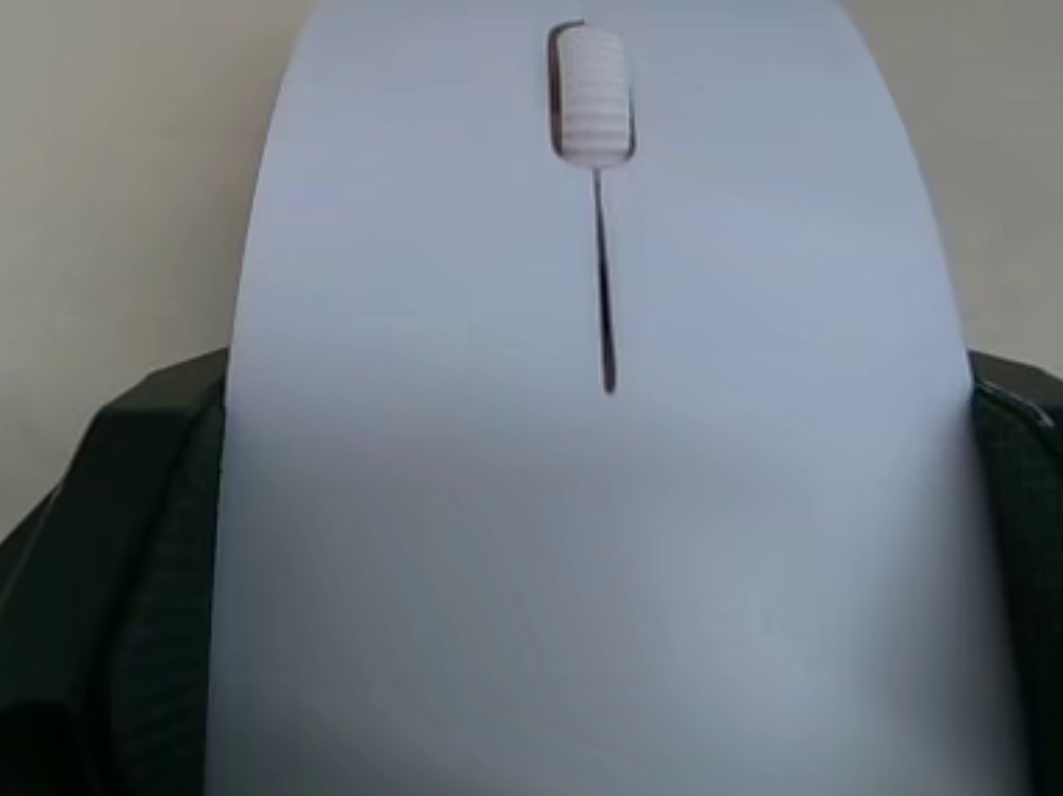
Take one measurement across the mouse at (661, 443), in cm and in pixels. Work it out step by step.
True size: about 5.5 cm
Endpoints: (226, 443), (972, 443)
Size in pixels = 972 - 226 = 746 px
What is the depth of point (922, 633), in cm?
7.5
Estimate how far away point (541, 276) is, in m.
0.09
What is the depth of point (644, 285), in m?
0.08
